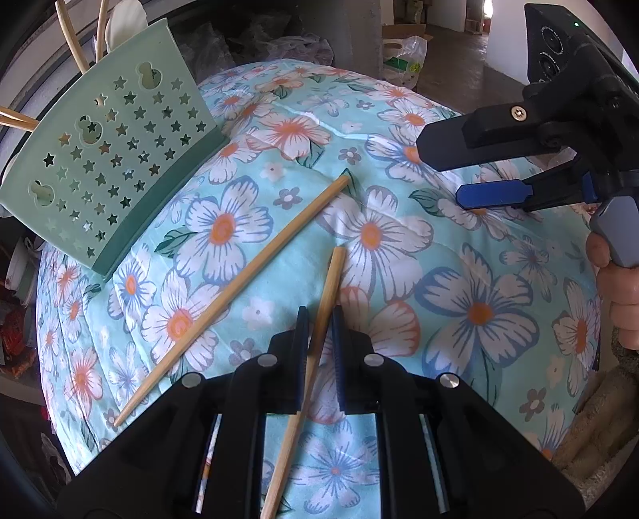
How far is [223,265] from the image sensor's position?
0.13m

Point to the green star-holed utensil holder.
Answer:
[107,159]

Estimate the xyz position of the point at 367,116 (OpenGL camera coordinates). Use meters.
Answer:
(0.042, 0.126, -0.197)

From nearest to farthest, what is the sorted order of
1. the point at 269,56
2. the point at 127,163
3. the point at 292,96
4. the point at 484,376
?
the point at 484,376 → the point at 127,163 → the point at 292,96 → the point at 269,56

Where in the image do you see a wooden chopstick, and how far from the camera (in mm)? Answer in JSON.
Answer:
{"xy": [326, 295], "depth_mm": 118}

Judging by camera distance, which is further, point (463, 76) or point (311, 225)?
point (463, 76)

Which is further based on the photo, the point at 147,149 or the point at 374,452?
the point at 147,149

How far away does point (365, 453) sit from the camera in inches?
3.08

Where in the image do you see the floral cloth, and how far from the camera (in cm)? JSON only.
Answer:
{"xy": [459, 319], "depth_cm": 10.3}

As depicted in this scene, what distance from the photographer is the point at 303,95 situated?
0.719 feet

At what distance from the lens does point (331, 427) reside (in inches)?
3.55

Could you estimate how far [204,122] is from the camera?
0.18 m

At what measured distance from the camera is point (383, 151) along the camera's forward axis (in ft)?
0.56

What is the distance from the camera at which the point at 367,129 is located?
18.6cm

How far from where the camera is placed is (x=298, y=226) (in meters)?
0.14

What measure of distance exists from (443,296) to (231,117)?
258 millimetres

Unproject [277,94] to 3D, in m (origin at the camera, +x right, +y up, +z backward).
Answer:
(-0.047, 0.170, -0.219)

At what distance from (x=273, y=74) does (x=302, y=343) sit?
13.32 inches

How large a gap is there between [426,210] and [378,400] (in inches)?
4.47

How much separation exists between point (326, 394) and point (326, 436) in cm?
2.1
